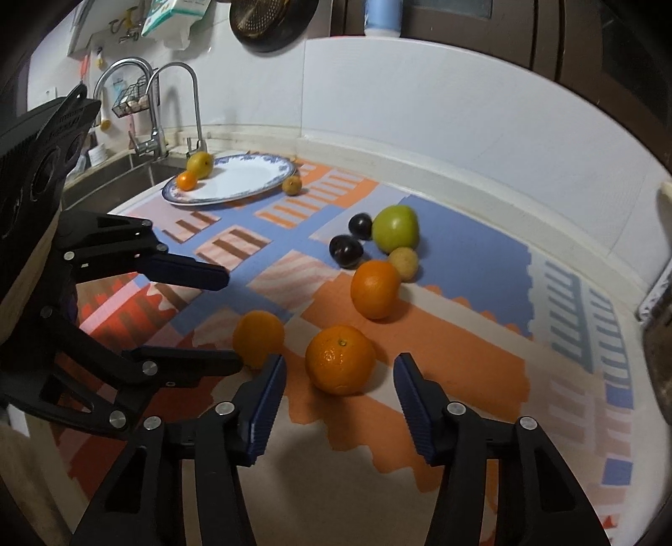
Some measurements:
Which way should a wrist camera swing, left or right, to re-center its view from the small orange fruit @ (339, 355) to the yellow fruit @ (201, 164)?
Left.
To slide the yellow fruit @ (201, 164) horizontally in the image until it touches the green fruit @ (395, 224), which way does the yellow fruit @ (201, 164) move, left or right?
Right.
With a gradient filter shading the upper part of the frame, which of the yellow fruit @ (201, 164) or the small orange fruit @ (339, 355) receives heavier shading?
The yellow fruit.
